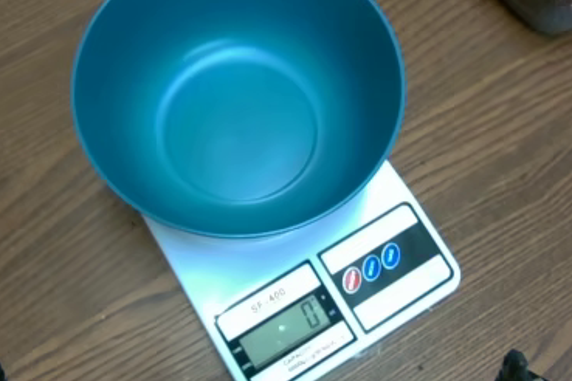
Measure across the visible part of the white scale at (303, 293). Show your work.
Actual size ≈ 15.2 cm
Opposite edges: (201, 319), (413, 197)
Size in pixels = √((413 - 201)² + (319 - 197)²) = 245 px
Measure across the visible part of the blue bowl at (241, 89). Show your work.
Actual size ≈ 16.7 cm
Opposite edges: (72, 89), (405, 89)
Size in pixels = 405 - 72 = 333 px
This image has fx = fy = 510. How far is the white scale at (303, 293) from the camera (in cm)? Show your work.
Distance = focal length · actual size / size in pixels = 510 · 15.2 / 245 = 31.6 cm
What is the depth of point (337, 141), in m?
0.302
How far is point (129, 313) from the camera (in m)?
0.320
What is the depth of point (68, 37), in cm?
38.3
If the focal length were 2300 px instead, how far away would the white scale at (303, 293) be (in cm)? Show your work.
Distance = focal length · actual size / size in pixels = 2300 · 15.2 / 245 = 142.7 cm
